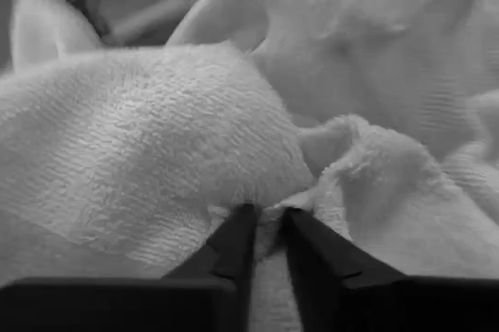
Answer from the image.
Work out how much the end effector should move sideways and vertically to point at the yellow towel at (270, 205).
0.2cm to the left, 0.9cm up.
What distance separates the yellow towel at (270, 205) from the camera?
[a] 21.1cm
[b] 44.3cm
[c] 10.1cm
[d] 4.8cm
[c]
